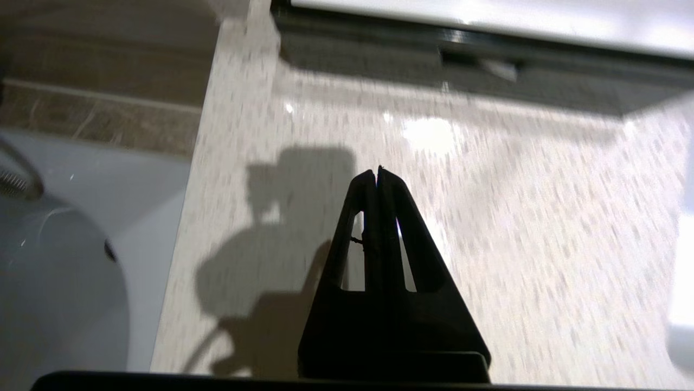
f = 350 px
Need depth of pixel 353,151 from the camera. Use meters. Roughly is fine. About 0.24 meters from the camera.
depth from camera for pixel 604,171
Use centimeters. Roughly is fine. It's roughly 23 centimeters from the lens.
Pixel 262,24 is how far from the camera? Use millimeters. Pixel 262,24 sits about 238 millimeters away.
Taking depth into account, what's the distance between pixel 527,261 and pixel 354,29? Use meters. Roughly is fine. It's about 0.18 meters.
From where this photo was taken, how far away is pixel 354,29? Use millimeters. I'd say 172 millimeters.
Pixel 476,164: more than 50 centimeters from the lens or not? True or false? False
